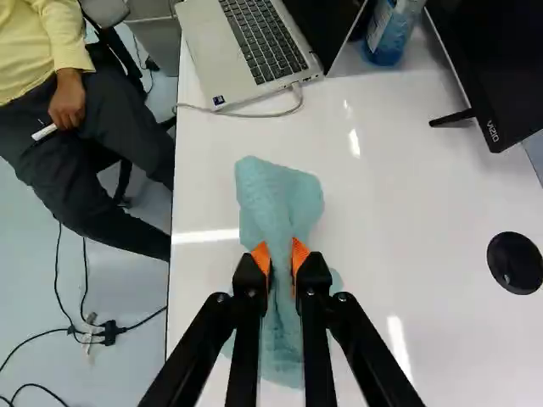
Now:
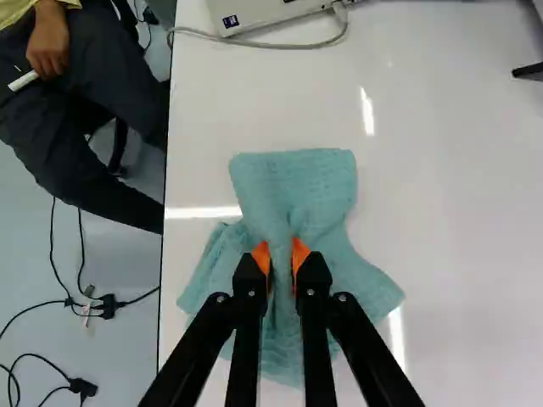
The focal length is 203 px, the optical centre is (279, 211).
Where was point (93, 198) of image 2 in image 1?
[103, 229]
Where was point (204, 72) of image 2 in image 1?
[200, 137]
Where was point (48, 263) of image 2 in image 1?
[53, 292]
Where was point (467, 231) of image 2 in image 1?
[394, 245]
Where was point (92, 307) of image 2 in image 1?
[93, 334]
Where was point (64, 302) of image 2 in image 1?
[67, 330]
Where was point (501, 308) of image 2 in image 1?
[424, 302]
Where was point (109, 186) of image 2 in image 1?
[117, 217]
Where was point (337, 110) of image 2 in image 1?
[296, 161]
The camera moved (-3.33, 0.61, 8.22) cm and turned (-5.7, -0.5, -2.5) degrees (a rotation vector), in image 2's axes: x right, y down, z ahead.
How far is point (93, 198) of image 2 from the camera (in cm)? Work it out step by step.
Same point in image 1: (103, 229)
Lens distortion: small
With the camera's turn undone = (103, 229) rotated by (5.7, 0.5, 2.5) degrees = (106, 201)
Disparity in x = 106 − 93 = 13 px
Pixels from centre = 106 − 279 = -173 px
Depth = (focal length × move right − pixels from centre × move ahead) / disparity = (203 × (-3.33) − (-173) × 8.22) / 13 = (-675.99 − (-1422.06)) / 13 = 746.07 / 13 = 57.4 cm
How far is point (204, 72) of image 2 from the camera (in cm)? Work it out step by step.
Same point in image 1: (200, 137)
Lens distortion: small
With the camera's turn undone = (200, 137) rotated by (5.7, 0.5, 2.5) degrees = (203, 110)
Disparity in y = 110 − 72 = 38 px
Pixels from centre = 110 − 211 = -101 px
Depth = (focal length × move down − pixels from centre × move ahead) / disparity = (203 × 0.61 − (-101) × 8.22) / 38 = (123.83 − (-830.22)) / 38 = 954.05 / 38 = 25.1 cm
